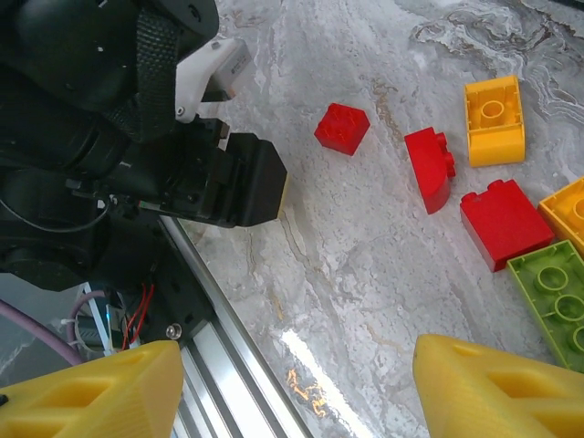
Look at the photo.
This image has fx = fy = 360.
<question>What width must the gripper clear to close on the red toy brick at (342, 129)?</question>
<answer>3.5 cm.</answer>
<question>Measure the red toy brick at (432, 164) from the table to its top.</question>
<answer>3.2 cm.</answer>
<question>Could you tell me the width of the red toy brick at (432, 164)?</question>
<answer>2.6 cm.</answer>
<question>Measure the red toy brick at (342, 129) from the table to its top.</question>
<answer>2.2 cm.</answer>
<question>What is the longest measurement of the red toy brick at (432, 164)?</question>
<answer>4.9 cm.</answer>
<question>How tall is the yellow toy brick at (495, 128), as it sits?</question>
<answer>2.4 cm.</answer>
